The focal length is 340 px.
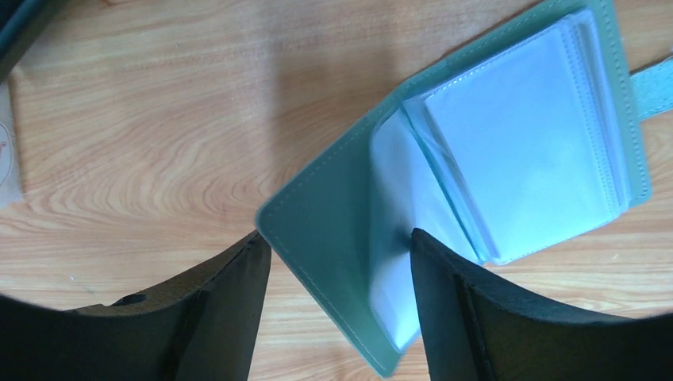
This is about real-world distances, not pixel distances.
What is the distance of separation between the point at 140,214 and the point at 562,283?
0.762 feet

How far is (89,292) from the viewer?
0.690ft

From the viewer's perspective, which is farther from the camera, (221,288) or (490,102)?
(490,102)

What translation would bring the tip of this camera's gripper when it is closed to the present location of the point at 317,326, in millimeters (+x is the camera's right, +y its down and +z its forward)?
(-14, 66, 65)

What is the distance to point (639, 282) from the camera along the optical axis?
0.185m

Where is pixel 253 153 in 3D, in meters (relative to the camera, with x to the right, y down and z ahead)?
(-0.042, -0.019, 0.161)

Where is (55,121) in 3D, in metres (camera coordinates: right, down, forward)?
(-0.134, -0.034, 0.158)

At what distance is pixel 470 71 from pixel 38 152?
0.202m

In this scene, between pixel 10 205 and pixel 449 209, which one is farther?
pixel 10 205

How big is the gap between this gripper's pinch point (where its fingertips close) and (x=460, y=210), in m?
0.056

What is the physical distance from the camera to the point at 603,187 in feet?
0.462

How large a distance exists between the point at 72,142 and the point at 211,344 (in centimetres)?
14.1

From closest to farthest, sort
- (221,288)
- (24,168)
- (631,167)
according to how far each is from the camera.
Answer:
(221,288) → (631,167) → (24,168)

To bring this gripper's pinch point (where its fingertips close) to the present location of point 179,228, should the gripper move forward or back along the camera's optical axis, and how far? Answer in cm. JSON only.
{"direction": "forward", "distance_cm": 3.5}

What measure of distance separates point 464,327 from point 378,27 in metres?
0.111

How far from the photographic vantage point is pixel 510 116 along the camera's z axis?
0.436ft

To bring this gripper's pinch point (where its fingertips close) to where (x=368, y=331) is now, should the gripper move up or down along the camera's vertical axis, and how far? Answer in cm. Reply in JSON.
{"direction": "down", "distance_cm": 3.8}

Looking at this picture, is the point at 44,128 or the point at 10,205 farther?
the point at 10,205

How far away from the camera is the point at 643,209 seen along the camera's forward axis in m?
0.165

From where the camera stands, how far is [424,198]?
0.149m

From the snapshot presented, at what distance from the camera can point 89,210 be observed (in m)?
0.181

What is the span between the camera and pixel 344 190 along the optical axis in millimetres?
129

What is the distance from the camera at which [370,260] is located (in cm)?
13.7

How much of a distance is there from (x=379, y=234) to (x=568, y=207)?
0.272 ft

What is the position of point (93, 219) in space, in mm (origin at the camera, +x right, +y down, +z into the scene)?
(-135, 14, 184)

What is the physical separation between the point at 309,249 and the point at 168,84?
0.313 feet

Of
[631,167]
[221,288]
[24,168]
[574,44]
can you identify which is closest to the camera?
[221,288]
